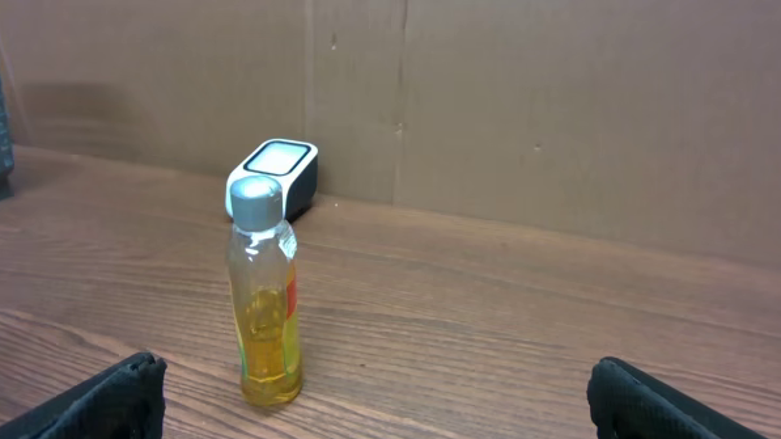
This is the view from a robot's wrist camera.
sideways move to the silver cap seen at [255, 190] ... Left 3.1 inches
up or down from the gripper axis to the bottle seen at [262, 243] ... Down
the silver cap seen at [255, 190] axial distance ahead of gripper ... 6.5 inches
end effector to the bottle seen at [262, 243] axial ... 6.3 inches
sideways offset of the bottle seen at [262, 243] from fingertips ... Left 3.1 inches
